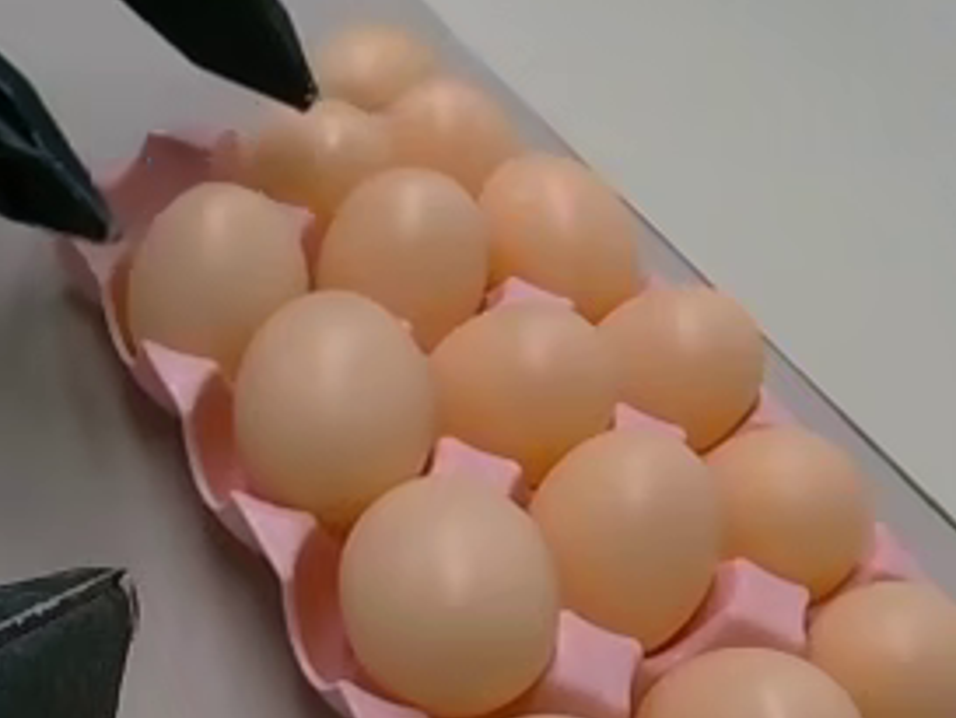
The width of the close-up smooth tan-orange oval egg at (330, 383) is 3.8 cm.
